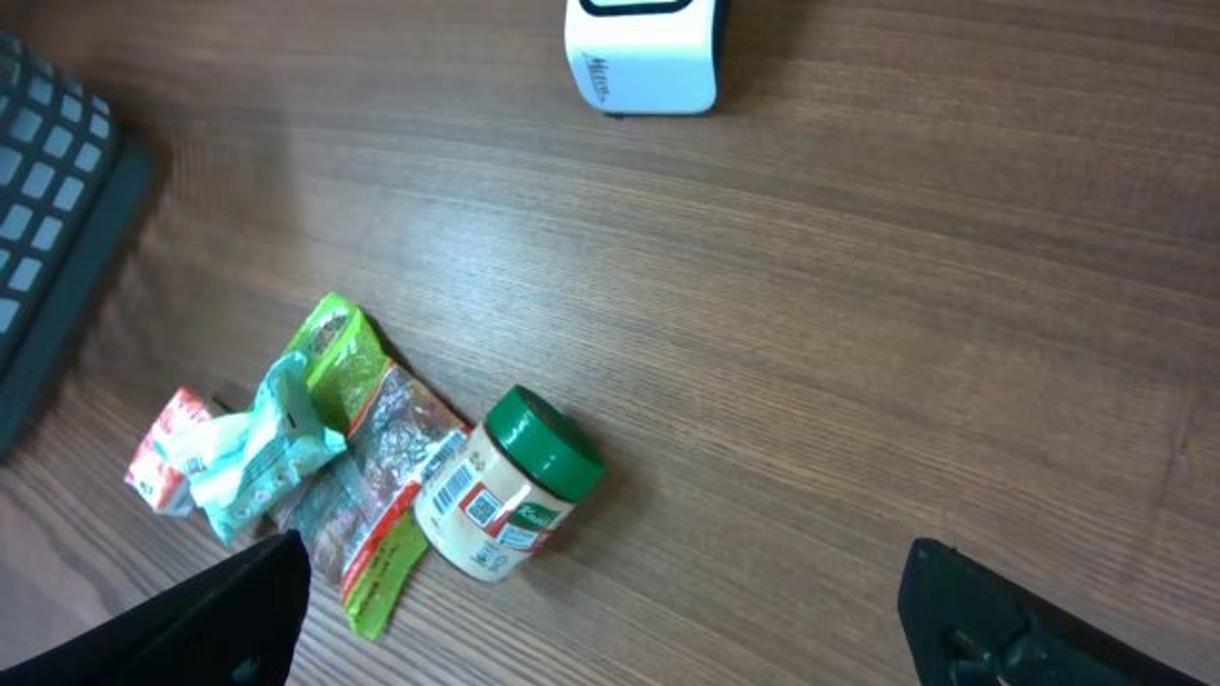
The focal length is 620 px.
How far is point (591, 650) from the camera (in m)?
0.33
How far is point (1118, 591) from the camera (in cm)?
26.6
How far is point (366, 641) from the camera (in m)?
0.37
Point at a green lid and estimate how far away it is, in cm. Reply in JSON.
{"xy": [544, 441], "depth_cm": 29.7}
